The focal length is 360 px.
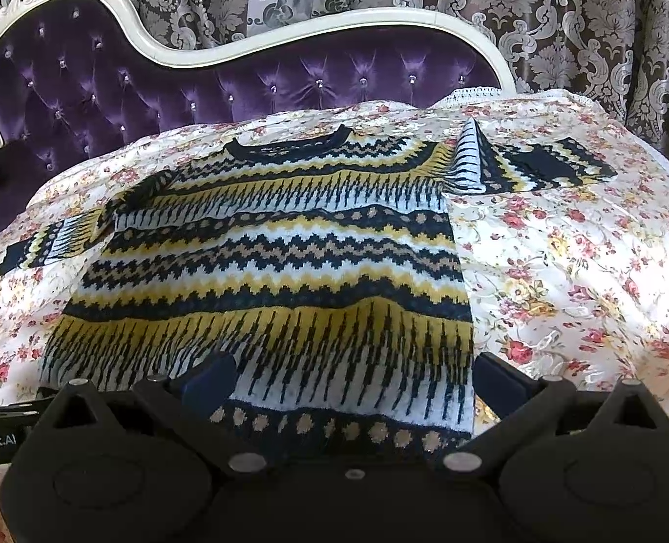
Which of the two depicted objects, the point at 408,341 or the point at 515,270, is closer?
the point at 408,341

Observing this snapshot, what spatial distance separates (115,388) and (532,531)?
274mm

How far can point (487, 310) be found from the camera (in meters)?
0.252

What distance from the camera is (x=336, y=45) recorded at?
59.7 cm

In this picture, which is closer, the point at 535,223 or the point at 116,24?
the point at 535,223

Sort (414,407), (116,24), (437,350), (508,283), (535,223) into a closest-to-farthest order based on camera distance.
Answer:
(414,407) < (437,350) < (508,283) < (535,223) < (116,24)

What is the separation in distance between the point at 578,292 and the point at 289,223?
26.5cm

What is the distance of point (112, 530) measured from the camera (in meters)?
0.035

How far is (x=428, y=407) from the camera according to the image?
193 millimetres

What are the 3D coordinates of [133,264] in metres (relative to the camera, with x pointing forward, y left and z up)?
(0.331, 0.205, 0.007)

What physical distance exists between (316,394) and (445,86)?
63.5 centimetres

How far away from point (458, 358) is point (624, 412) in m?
0.159

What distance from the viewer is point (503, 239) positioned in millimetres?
314

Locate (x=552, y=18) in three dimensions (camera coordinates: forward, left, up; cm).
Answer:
(49.0, -41.9, 50.3)

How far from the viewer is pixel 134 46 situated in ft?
2.011

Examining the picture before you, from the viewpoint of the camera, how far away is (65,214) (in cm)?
47.7

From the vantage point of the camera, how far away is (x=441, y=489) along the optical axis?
4.9 centimetres

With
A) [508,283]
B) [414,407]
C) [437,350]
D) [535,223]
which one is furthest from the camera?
[535,223]

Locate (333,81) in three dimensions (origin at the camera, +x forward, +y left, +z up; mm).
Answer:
(631, 7, 364)

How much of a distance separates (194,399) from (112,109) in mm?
835

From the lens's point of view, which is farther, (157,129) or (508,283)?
(157,129)

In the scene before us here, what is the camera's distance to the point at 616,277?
0.272 m

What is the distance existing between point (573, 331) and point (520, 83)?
649 millimetres
